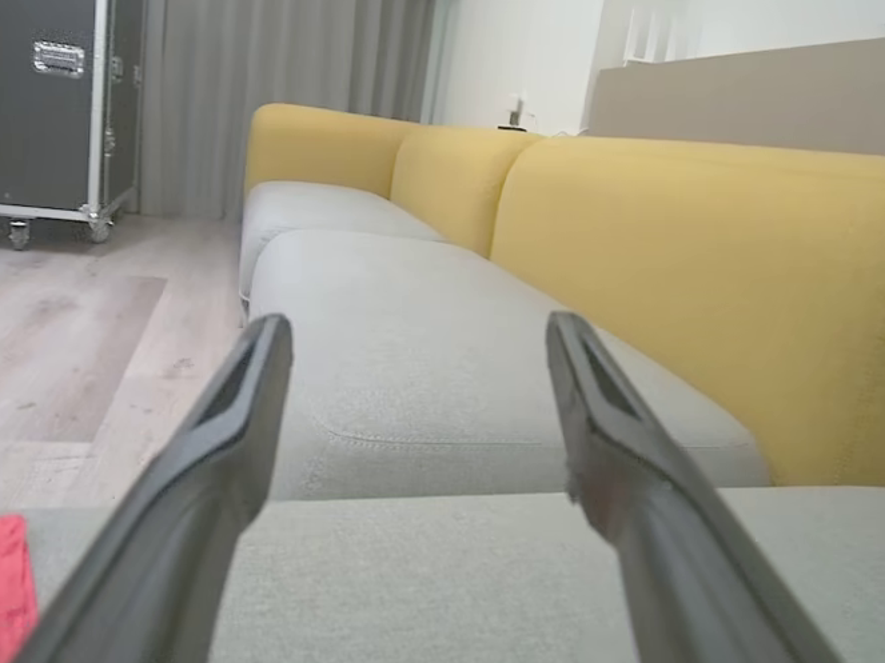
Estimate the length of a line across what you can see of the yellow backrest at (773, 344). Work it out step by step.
Physical size ~ 41.1 cm
Edge pixels: (763, 452), (793, 151)
Size in pixels = sqrt((793 - 763)**2 + (452 - 151)**2) = 302 px
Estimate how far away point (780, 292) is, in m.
0.816
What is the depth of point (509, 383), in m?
0.737
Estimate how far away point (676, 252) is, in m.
1.021
